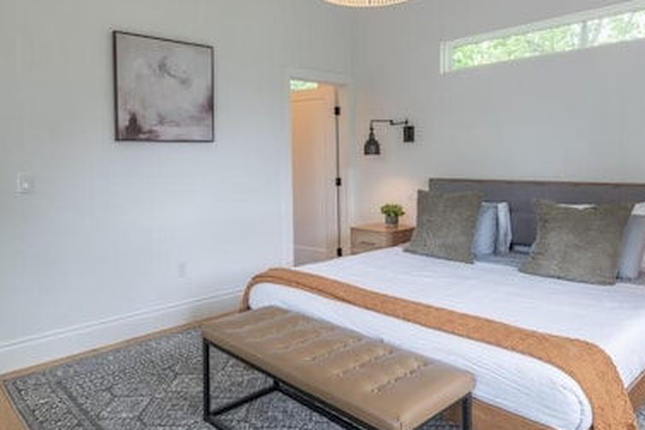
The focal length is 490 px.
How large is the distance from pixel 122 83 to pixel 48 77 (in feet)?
1.53

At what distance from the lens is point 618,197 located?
3.28 meters

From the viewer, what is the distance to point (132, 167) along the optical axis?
3.58m

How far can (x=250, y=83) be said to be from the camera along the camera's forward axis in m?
4.26

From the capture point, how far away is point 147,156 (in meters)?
3.65

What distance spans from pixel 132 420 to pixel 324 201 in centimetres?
348

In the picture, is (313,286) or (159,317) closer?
(313,286)

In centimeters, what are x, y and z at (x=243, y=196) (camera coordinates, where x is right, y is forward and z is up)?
(-69, 432, 18)

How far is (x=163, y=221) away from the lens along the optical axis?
379cm

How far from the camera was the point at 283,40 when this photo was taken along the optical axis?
14.7ft

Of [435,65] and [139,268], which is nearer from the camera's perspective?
[139,268]

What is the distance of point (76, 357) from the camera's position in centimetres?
337

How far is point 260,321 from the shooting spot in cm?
250

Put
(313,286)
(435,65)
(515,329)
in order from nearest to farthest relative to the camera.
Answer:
(515,329)
(313,286)
(435,65)

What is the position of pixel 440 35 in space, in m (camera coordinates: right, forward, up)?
(1.09, 4.34, 1.67)

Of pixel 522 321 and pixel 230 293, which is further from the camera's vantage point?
pixel 230 293

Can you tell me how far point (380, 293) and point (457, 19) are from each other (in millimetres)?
2819

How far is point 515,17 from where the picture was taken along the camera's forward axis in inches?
150

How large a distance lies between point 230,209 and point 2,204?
1677 mm

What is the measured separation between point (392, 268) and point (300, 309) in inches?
31.7

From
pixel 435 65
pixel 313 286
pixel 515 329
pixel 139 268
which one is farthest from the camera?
pixel 435 65

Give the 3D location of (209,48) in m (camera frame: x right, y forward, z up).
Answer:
(-0.93, 3.89, 1.37)

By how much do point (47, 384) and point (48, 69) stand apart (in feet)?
6.37
